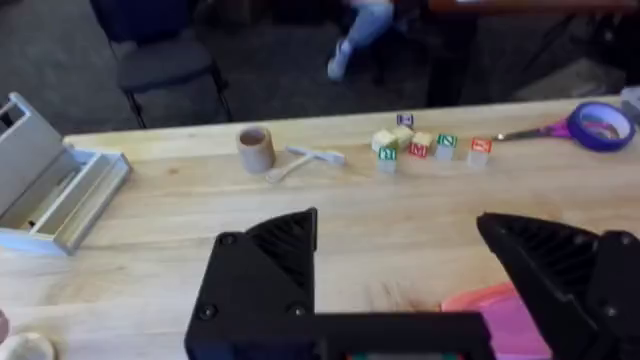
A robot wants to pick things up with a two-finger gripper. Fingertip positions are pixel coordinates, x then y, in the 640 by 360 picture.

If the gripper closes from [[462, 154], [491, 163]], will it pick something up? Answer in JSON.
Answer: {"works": true}

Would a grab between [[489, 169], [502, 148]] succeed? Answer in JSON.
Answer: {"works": false, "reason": "slips"}

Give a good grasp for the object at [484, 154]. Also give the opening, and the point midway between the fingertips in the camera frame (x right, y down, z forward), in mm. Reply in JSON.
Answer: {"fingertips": [[461, 152], [493, 159]], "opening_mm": 50, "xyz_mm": [267, -47, 607]}

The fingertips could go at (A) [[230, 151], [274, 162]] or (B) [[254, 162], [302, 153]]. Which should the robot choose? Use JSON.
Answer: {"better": "A", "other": "finger_hits_object"}

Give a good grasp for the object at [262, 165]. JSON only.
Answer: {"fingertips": [[234, 155], [278, 145]]}

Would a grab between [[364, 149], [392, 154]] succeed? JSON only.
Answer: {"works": false, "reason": "slips"}

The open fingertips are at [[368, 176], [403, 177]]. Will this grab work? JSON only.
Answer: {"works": false, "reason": "misses"}

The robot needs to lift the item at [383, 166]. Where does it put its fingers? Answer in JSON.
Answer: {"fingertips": [[371, 163], [401, 165]]}

